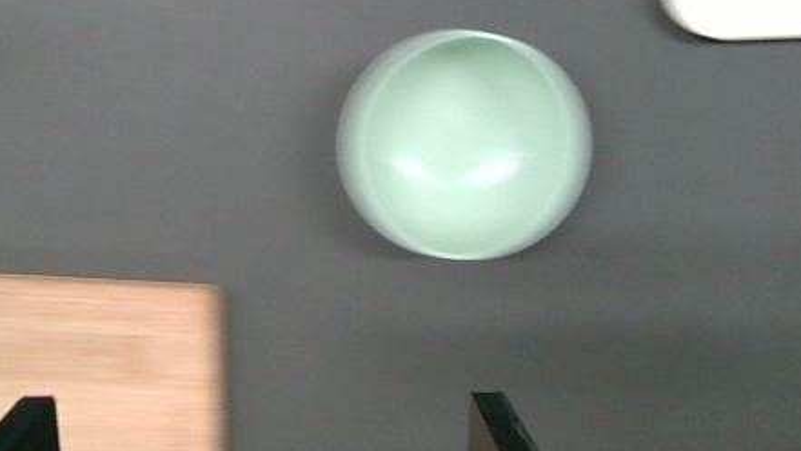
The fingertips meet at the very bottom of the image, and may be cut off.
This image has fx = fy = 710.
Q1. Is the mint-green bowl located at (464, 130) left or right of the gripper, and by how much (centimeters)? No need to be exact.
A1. right 11

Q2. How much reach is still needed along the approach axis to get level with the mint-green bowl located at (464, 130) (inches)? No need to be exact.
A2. 12

